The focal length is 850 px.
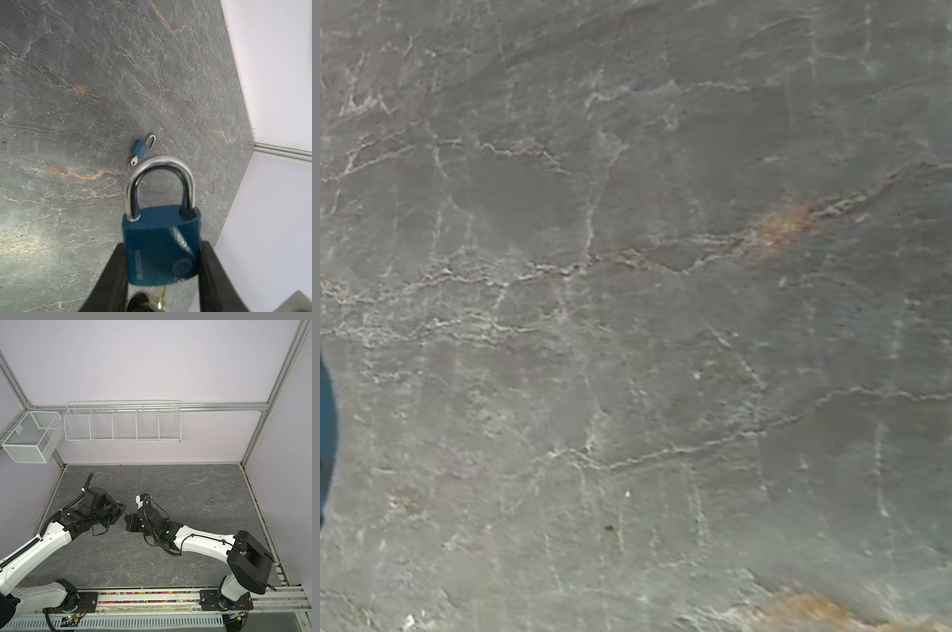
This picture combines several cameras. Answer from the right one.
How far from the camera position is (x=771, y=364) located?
0.272 meters

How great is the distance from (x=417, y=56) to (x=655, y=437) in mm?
202

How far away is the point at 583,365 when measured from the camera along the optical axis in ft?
0.979

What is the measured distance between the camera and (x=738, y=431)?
0.271 metres

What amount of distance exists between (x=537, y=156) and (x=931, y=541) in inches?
6.73

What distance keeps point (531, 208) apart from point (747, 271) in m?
0.084

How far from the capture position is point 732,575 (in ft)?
0.856

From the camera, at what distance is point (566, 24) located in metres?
0.343

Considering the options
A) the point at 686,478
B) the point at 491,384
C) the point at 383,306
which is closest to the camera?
the point at 686,478

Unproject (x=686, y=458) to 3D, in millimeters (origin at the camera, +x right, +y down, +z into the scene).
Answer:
(11, 39, 275)

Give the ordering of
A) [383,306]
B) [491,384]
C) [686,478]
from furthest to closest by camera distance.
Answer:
[383,306]
[491,384]
[686,478]

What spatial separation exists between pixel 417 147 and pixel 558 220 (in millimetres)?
86

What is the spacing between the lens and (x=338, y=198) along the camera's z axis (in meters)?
0.378

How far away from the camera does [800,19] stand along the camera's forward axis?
29.8cm

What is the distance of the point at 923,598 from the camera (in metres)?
0.242

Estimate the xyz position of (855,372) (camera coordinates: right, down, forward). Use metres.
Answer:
(0.052, 0.013, 0.263)

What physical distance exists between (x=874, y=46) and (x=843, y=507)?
0.407 feet

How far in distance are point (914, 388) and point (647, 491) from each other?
0.074 m

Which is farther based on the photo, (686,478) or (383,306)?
(383,306)

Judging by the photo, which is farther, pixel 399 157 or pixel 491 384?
pixel 399 157

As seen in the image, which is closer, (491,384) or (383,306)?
(491,384)

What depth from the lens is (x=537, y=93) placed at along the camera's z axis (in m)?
0.340

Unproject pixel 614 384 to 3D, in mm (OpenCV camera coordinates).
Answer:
(-9, 20, 291)
